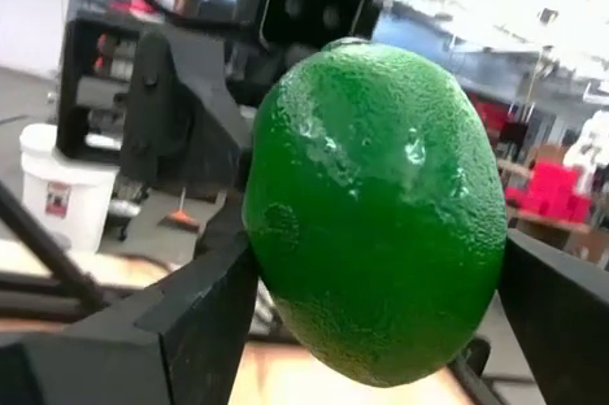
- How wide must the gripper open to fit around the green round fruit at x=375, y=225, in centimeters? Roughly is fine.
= 6
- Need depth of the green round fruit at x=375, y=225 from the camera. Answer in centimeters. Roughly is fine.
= 8
